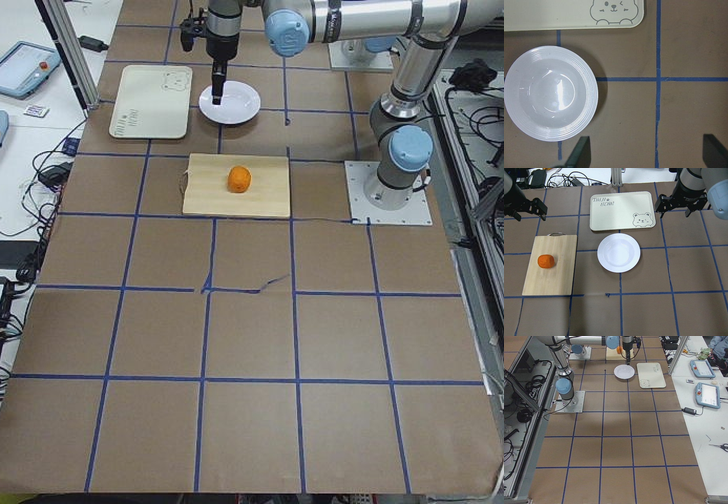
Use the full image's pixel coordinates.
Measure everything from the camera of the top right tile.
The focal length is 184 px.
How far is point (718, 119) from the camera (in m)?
0.45
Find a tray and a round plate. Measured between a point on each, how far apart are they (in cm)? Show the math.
Tray: at (552, 12), depth: about 44.2 cm
Round plate: at (550, 92), depth: about 44.8 cm
Offset in the image plane: about 19.2 cm
Depth offset = 44.8 - 44.2 = 0.6 cm
Straight-line distance = sqrt(offset in the image plane^2 + depth offset^2) = sqrt(19.2^2 + 0.6^2) = 19.2 cm
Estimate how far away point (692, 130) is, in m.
0.45
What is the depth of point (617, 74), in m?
0.45
